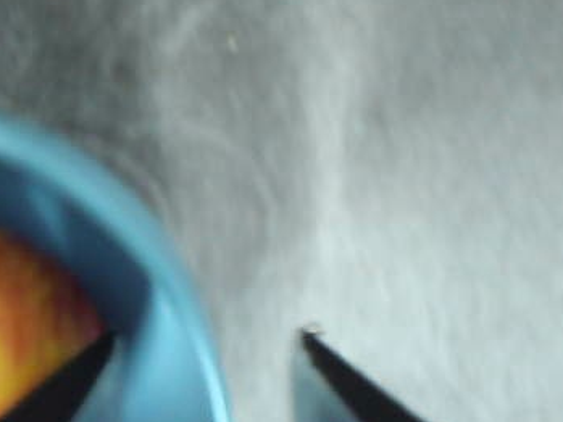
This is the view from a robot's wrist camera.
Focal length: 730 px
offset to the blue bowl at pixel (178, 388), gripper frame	0.7 centimetres left, then 1.5 centimetres down, then 0.9 centimetres forward
